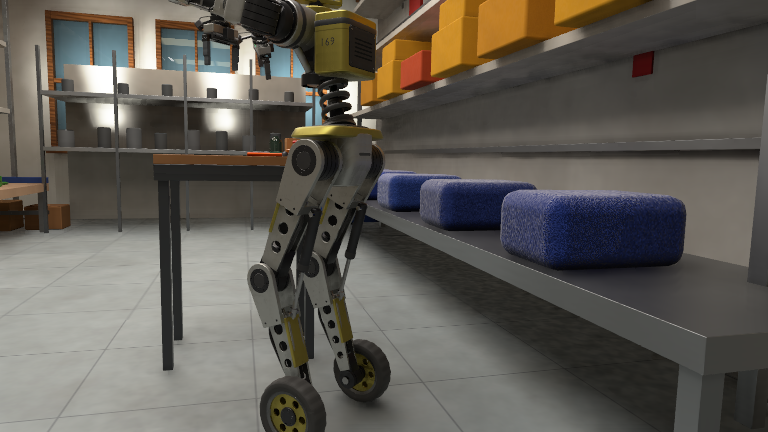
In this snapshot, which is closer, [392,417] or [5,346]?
[392,417]

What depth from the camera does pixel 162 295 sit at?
1.970m

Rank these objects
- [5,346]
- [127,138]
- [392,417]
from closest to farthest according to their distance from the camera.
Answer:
1. [392,417]
2. [5,346]
3. [127,138]

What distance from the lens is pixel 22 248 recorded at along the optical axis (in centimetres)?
445.4

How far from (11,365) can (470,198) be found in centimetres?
200.5

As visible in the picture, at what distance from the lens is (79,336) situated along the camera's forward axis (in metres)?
2.356

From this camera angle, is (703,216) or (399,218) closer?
(703,216)

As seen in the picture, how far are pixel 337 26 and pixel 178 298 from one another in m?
1.481

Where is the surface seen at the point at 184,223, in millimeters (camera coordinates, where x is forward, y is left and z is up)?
(6277, 2383, -90)

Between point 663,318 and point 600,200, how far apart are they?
0.540 m

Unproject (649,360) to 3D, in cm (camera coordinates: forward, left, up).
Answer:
(220.9, -111.6, -60.8)

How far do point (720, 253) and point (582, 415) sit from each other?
0.873m

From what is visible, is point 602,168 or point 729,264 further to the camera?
point 602,168

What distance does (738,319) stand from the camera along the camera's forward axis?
117.5 cm

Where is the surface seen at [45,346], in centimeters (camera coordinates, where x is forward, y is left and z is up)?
(222.7, 143.5, -55.3)

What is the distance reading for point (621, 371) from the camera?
2086mm

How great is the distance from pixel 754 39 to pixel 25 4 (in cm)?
757.5

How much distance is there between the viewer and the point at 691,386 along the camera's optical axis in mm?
1109

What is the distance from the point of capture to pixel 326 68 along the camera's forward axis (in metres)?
1.428

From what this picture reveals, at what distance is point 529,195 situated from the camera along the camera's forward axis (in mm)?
1757

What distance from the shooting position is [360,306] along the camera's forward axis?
9.592 feet

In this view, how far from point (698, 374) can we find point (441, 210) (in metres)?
1.479

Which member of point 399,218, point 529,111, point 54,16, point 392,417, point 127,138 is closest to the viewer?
point 392,417
